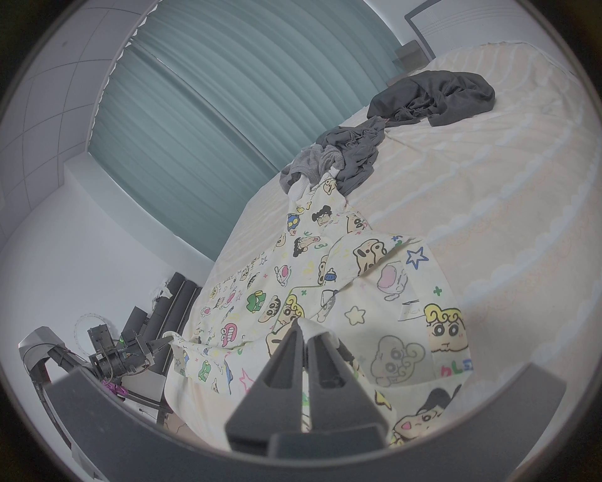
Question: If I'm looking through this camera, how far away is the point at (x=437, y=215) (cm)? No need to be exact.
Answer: 16 centimetres

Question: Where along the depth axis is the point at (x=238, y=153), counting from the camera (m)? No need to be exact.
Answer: 1.36 metres

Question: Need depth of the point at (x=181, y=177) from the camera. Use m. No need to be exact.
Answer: 1.47 metres

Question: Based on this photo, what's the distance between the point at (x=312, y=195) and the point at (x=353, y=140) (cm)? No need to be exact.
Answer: 19 centimetres

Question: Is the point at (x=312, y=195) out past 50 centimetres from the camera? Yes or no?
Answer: no

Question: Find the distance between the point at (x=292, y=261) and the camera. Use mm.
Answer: 304 millimetres

